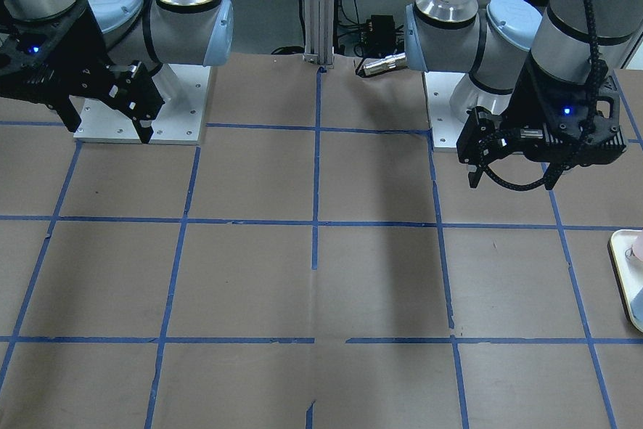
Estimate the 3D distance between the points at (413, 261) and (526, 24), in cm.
48.1
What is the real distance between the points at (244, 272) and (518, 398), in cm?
51.4
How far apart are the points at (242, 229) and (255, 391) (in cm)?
31.4
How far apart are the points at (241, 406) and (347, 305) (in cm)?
24.2
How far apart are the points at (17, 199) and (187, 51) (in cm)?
42.9
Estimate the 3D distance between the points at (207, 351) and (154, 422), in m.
0.131
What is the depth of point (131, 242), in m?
0.931
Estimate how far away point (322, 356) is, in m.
0.838
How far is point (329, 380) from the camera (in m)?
0.821
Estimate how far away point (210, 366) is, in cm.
82.7
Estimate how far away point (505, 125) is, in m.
0.522
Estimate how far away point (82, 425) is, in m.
0.766
